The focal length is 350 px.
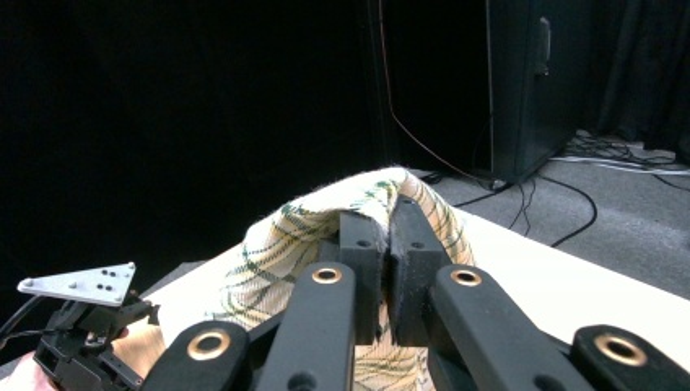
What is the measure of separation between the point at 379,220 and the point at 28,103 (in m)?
1.060

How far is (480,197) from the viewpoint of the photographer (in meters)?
1.569

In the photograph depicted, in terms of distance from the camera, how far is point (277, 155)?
49.77 inches

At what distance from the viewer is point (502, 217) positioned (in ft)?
4.712

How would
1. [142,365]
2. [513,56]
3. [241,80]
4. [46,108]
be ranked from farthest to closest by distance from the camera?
[513,56]
[241,80]
[46,108]
[142,365]

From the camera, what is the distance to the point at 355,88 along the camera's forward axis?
1.390 metres

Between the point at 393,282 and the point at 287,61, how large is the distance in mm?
1199

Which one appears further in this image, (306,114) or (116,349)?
(306,114)

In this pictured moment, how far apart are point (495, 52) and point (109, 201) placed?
130.5cm

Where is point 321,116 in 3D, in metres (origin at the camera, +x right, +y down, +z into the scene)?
(-0.082, -0.301, 1.329)

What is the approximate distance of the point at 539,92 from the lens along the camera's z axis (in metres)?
1.350

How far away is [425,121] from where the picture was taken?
148.8cm

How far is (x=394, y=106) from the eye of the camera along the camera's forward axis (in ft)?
4.935

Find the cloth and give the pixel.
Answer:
(277, 251)

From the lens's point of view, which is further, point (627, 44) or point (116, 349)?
point (627, 44)

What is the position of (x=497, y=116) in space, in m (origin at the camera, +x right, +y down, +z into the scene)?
(0.586, -0.304, 1.339)

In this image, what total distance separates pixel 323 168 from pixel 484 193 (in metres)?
0.748

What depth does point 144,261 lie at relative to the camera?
1.087 metres
